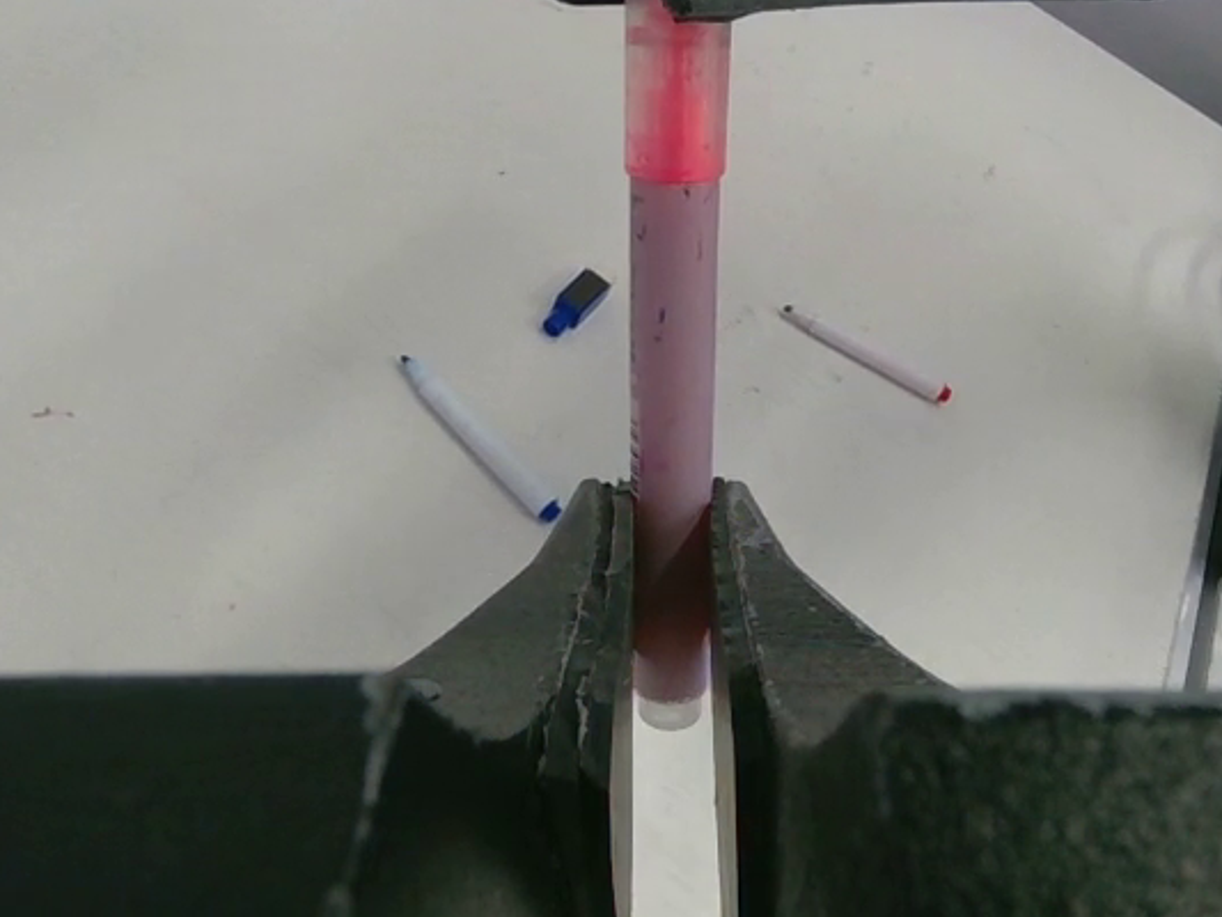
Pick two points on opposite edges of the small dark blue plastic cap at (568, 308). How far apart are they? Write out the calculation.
Actual size ≈ 3.5 cm
Opposite edges: (544, 333), (602, 275)
Size in pixels = √((602 − 544)² + (333 − 275)²) = 82 px
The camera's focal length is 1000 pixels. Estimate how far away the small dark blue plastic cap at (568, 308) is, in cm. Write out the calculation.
Distance = focal length × actual size ÷ size in pixels = 1000 × 3.5 ÷ 82 = 42.7 cm
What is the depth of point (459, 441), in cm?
37.2
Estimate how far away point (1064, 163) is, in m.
0.60
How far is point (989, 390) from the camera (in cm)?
47.5
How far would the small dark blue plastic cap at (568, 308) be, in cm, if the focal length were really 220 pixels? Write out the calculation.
Distance = focal length × actual size ÷ size in pixels = 220 × 3.5 ÷ 82 = 9.4 cm
